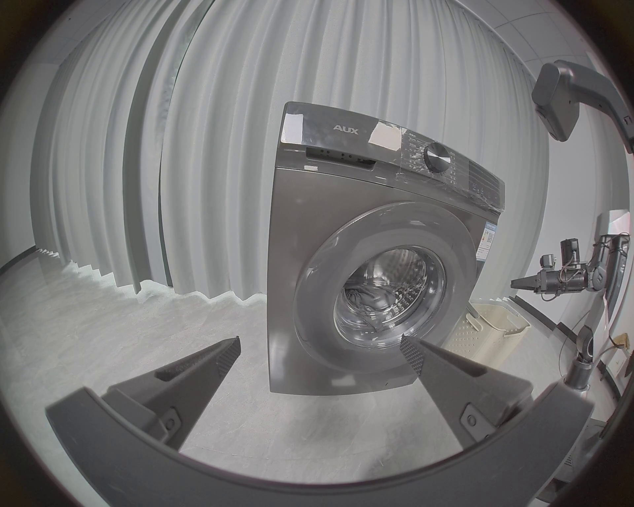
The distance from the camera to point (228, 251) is thirty-six inches.
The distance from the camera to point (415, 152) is eleven inches.
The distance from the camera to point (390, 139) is ten inches.
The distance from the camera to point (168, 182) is twenty-seven inches.
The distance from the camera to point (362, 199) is twelve inches.
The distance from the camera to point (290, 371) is eighteen inches.
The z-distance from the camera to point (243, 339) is twenty-nine inches.
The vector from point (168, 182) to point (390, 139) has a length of forty inches.
